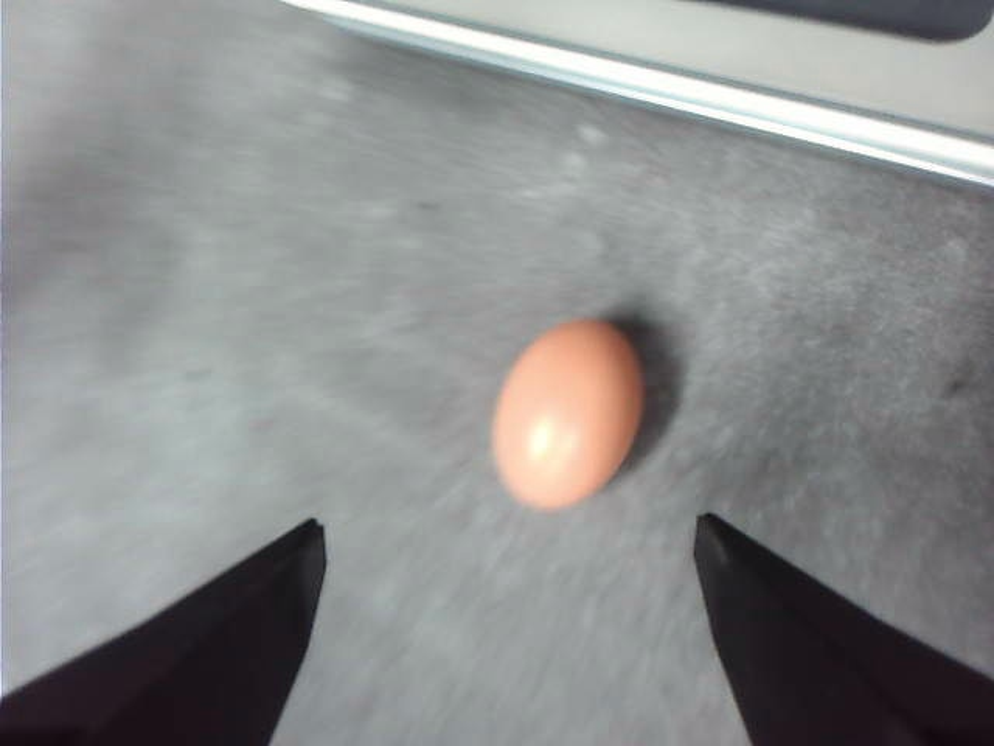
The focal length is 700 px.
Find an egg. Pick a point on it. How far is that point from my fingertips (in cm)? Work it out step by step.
Where the fingertips would meet: pixel (514, 539), depth ≈ 12.3 cm
Egg: pixel (567, 412), depth ≈ 20.1 cm
Forward = object depth − fingertip depth = 20.1 − 12.3 = 7.8 cm
Right of the fingertips ≈ 1.6 cm
Down from the fingertips ≈ -1.8 cm
Straight-line distance = √(forward² + right² + down²) = √(7.8² + 1.6² + (-1.8)²) = 8.2 cm
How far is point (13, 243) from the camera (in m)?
0.37
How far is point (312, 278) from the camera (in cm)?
29.5
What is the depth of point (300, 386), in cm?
28.5
